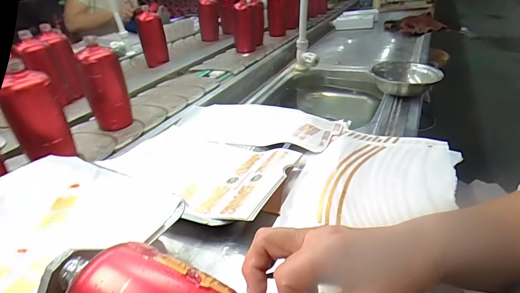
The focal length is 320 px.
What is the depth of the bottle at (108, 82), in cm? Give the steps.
Edge pixels: (94, 43), (116, 131)
True span ~ 19.2 cm
Span in pixels = sqrt((116 - 94)**2 + (131 - 43)**2) = 91 px
Distance = focal length * true span / span in pixels = 320 * 19.2 / 91 = 67.5 cm
